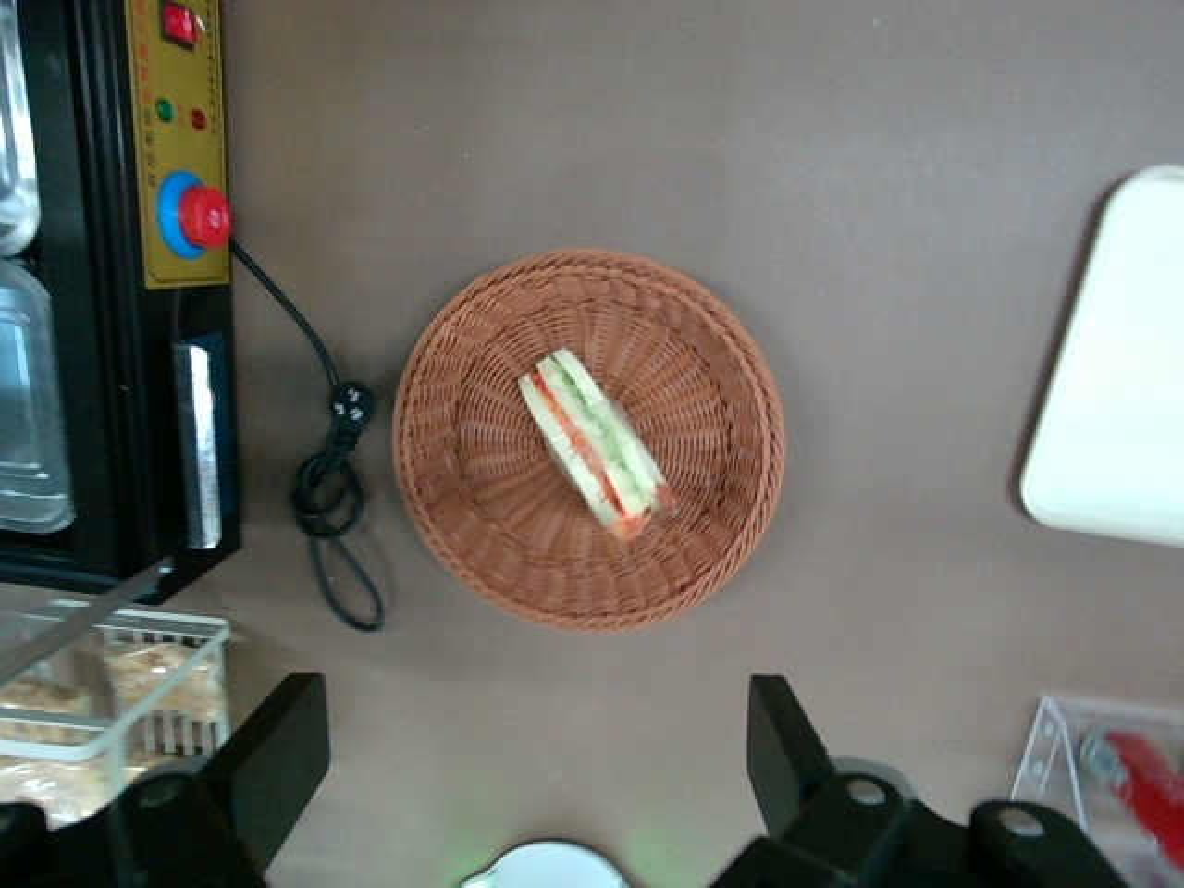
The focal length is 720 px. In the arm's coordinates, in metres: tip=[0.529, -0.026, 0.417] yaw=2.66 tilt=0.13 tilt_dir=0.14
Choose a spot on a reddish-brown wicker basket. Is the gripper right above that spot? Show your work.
Reddish-brown wicker basket: pixel (668, 352)
Going straight down, the gripper lands at: (631, 397)
Offset right in the picture: about 0.028 m
Offset up in the picture: about 0.035 m
Picture right, in the arm's axes = (cos(yaw), sin(yaw)) = (cos(2.66), sin(2.66)) = (-0.886, 0.463)
Picture up, in the arm's axes = (-sin(yaw), cos(yaw)) = (-0.463, -0.886)
Move = offset right * picture right + offset up * picture up = 0.028 * (-0.886, 0.463) + 0.035 * (-0.463, -0.886) = (-0.041, -0.018) m
Target = tip + move = (0.529, -0.026) + (-0.041, -0.018) = (0.488, -0.044) m
Length of the move = sqrt((-0.041)^2 + (-0.018)^2) = 0.045 m
Lined up (within 0.02 m)? 0.045 >= 0.02, so no
